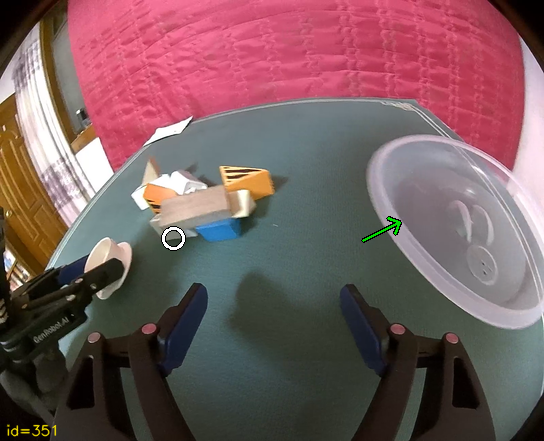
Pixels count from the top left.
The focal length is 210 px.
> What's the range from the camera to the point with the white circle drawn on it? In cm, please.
19.3 cm
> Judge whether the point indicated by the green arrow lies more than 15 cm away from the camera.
no
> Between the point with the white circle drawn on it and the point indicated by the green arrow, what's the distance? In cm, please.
19.4 cm
